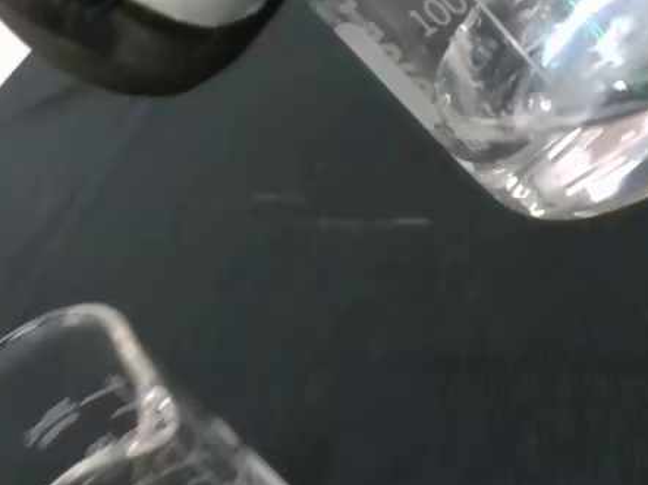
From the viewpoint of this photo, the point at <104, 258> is 463 mm away.
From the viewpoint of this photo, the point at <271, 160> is 448 mm away.
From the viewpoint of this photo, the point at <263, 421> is 311 mm away.
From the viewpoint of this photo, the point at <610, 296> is 271 mm away.
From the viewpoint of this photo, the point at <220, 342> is 358 mm away.
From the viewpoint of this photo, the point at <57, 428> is 241 mm away.
